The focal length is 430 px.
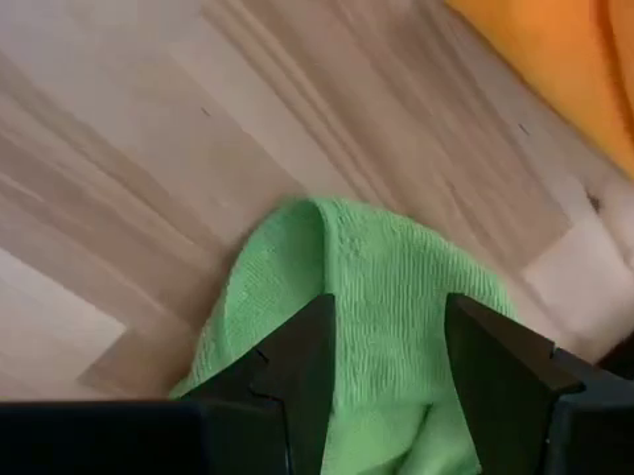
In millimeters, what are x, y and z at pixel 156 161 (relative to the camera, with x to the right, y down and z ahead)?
(-55, -26, 154)

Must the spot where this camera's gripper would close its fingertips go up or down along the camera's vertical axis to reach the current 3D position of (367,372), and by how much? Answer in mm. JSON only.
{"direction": "down", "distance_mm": 37}

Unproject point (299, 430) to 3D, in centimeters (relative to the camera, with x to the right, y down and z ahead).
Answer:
(-0.3, 2.9, 6.5)

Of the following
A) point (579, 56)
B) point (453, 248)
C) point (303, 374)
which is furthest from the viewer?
point (453, 248)

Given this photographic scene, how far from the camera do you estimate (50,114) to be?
0.14 metres

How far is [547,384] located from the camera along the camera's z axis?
59 mm

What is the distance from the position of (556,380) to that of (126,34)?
149mm

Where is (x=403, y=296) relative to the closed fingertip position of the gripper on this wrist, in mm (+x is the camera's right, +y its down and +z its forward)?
(14, 5, 66)

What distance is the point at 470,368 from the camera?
85 mm

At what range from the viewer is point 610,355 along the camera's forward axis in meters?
0.23

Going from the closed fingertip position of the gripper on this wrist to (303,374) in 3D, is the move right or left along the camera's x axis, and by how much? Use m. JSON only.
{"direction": "left", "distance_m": 0.023}

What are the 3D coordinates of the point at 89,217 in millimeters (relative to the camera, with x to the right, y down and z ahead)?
(-79, -7, 158)

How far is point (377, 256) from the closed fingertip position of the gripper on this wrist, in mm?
61

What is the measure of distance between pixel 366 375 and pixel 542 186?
113 millimetres

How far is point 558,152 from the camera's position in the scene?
0.18m

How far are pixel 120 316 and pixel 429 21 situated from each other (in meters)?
0.16

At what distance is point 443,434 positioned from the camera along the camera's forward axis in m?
0.19

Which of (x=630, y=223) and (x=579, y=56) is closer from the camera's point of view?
(x=579, y=56)

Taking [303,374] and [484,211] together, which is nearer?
[303,374]

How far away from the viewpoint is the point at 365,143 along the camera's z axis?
0.16m

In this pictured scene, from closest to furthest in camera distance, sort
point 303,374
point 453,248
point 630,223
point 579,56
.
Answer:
point 303,374 → point 579,56 → point 453,248 → point 630,223

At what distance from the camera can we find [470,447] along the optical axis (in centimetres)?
18.9

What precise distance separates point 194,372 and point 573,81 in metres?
0.18

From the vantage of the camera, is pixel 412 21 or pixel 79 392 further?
pixel 79 392

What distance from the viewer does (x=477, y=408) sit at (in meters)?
0.08

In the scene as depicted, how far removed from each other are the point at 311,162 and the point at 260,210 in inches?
1.04

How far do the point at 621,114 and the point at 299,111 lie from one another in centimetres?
12.2
